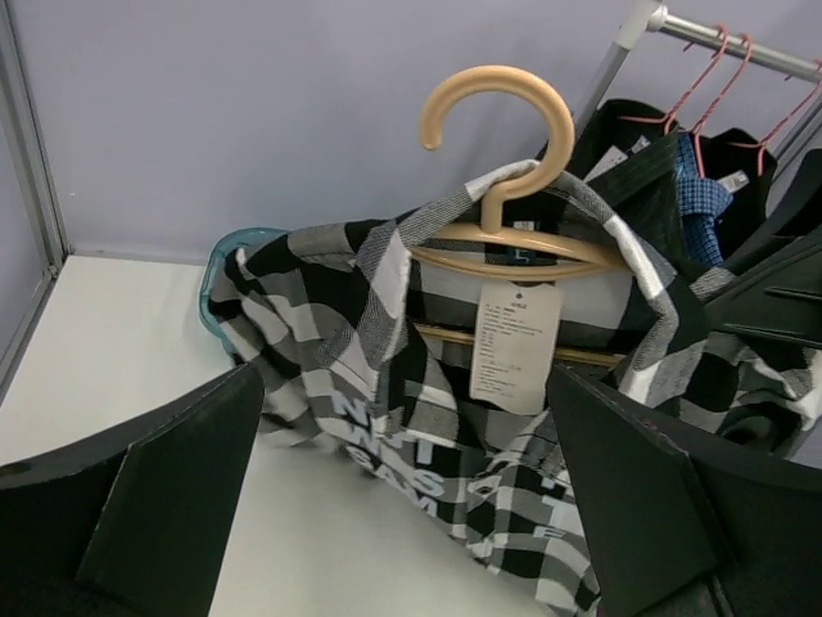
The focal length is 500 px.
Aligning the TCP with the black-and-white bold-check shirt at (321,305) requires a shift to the left.
